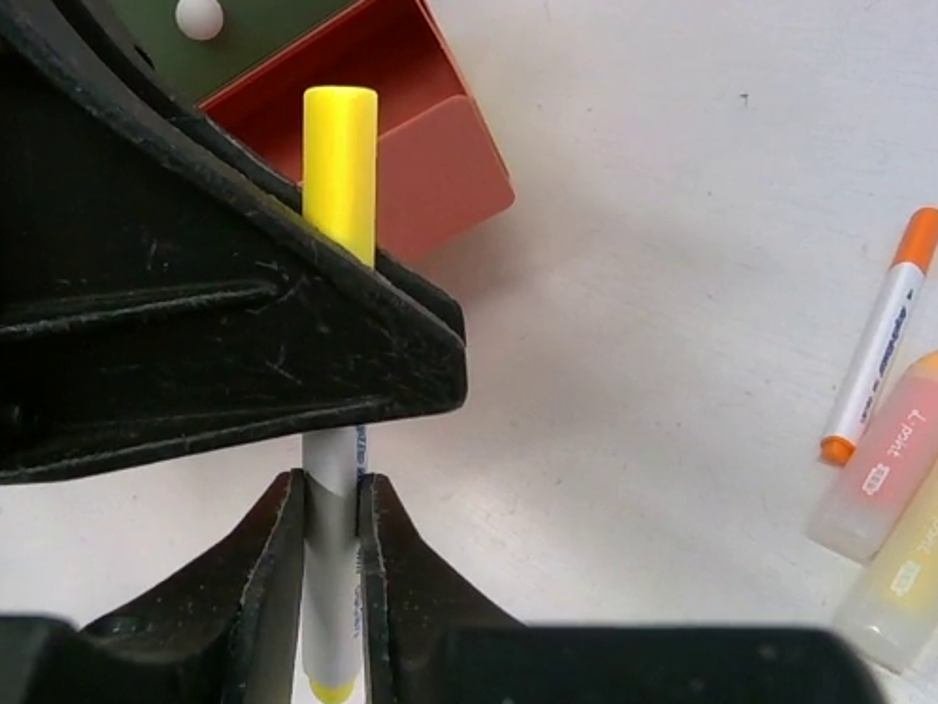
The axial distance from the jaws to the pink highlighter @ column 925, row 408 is 92 millimeters.
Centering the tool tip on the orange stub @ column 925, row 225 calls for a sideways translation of 242 millimeters right.
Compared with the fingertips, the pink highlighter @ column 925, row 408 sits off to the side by 214 millimeters right.
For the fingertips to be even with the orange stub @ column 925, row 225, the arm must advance 176 millimeters.
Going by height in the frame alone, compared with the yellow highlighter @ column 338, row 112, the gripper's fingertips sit lower.
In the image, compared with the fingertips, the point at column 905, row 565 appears lower.
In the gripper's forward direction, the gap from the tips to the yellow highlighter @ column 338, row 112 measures 30 millimeters.
